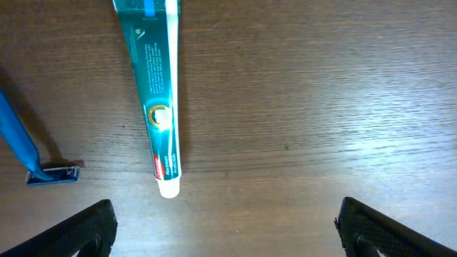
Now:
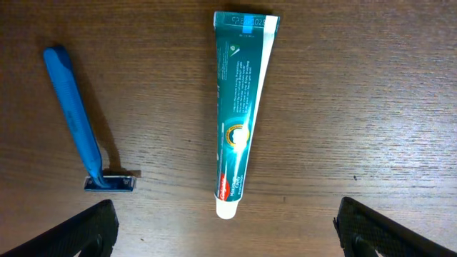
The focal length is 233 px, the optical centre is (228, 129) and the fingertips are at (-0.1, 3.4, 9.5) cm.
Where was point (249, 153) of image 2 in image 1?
[178, 132]
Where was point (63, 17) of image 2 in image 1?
out of view
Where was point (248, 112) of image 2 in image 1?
[165, 92]
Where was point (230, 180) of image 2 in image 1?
[162, 159]
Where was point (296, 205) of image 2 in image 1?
[239, 179]
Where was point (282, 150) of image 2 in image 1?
[213, 127]
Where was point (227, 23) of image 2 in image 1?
[128, 7]
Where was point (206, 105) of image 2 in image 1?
[131, 90]
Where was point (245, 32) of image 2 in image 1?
[148, 15]
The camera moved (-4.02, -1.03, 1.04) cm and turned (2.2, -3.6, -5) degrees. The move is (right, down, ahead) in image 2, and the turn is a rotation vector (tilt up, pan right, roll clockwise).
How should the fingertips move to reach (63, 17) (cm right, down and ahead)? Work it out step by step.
Match in image 1: out of view, so can't triangulate
Estimated depth ≈ 13.2 cm
Right of the camera ≈ -9.5 cm
Down from the camera ≈ -6.4 cm
Offset = (right, down, depth) - fingertips = (-9.5, -6.4, 13.2) - (-0.1, 3.4, 9.5) = (-9.4, -9.8, 3.7) cm
Between the fingers? no
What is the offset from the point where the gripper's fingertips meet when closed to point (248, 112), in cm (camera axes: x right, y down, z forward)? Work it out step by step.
Match in image 1: (165, 92)
Lens distortion: small
With the camera's turn undone = (165, 92) rotated by (-2.2, 3.6, 5) degrees = (184, 97)
Shift in x = 184 - 248 = -64 px
Pixels from centre = 184 - 228 = -44 px
Depth = (focal length * move right - pixels from centre * move ahead) / shift = (233 * (-4.02) - (-44) * 1.04) / (-64) = (-936.66 - (-45.76)) / (-64) = -890.9 / (-64) = 13.9 cm
Right of the camera = (x - centre x) * depth / focal length = (248 - 228) * 13.9 / 233 = 1.2 cm
Down from the camera = (y - centre y) * depth / focal length = (112 - 129) * 13.9 / 233 = -1.0 cm
Offset = (right, down, depth) - fingertips = (1.2, -1.0, 13.9) - (-0.1, 3.4, 9.5) = (1.3, -4.4, 4.4) cm
Between the fingers? no
